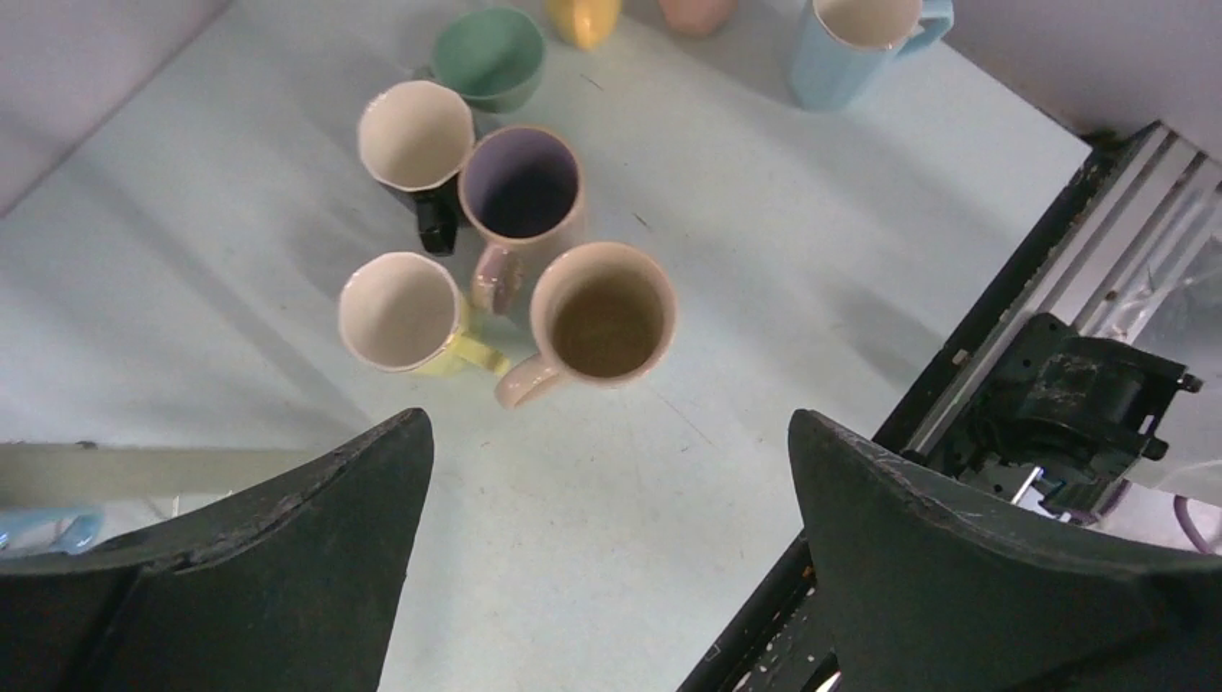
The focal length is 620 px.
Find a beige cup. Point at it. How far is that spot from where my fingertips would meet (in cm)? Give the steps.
Where the fingertips would meet: at (607, 422), depth ~ 14.9 cm
Beige cup: at (519, 179), depth ~ 46.4 cm
Ahead = object depth - fingertip depth = 46.4 - 14.9 = 31.5 cm
Right of the fingertips ~ -7.0 cm
Down from the fingertips ~ -14.4 cm
Straight-line distance = sqrt(ahead**2 + right**2 + down**2) = sqrt(31.5**2 + (-7.0)**2 + (-14.4)**2) = 35.3 cm
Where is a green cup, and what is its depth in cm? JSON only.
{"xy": [490, 51], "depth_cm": 53.5}
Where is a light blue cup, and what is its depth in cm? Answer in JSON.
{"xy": [859, 32], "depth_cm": 47.7}
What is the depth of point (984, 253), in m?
0.540
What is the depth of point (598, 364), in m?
0.481
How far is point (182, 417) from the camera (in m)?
0.518
